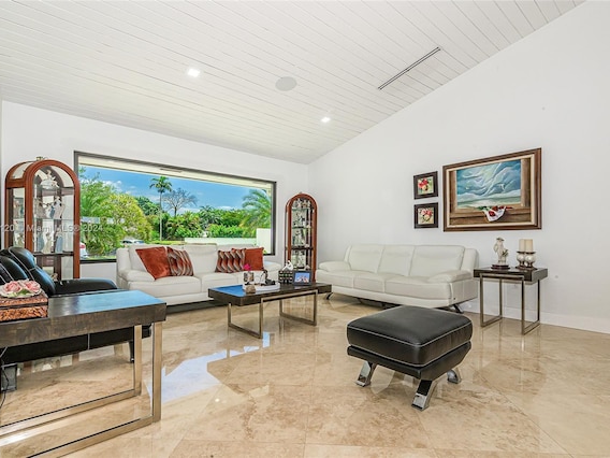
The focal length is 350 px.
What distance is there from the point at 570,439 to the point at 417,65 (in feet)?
13.5

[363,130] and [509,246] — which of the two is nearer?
[509,246]

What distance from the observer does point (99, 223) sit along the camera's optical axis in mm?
4939

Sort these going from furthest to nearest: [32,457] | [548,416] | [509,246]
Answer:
[509,246], [548,416], [32,457]

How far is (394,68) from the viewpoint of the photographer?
14.4 ft

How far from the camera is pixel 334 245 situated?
22.0 ft

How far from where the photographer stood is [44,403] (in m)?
2.09

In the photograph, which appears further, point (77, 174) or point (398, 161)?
point (398, 161)

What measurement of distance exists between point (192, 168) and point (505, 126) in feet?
15.0

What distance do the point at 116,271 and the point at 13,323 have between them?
3523mm

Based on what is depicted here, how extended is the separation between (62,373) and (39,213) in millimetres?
2186

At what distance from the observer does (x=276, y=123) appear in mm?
5338

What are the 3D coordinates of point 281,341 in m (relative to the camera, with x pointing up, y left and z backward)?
(-1.07, 0.22, -3.31)

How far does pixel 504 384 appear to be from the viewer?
7.72 ft

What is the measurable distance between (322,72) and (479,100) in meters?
2.18

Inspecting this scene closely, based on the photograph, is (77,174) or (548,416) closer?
(548,416)

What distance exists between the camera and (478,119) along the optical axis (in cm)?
469

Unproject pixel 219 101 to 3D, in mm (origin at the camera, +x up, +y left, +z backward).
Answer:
(1661, 1113, -4561)

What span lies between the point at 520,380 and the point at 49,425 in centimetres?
292

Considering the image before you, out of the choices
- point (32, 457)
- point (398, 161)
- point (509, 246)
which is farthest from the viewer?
point (398, 161)

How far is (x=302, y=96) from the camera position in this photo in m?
4.73

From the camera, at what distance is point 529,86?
13.7 feet

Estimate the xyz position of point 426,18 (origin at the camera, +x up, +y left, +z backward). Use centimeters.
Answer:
(220, -128, -363)
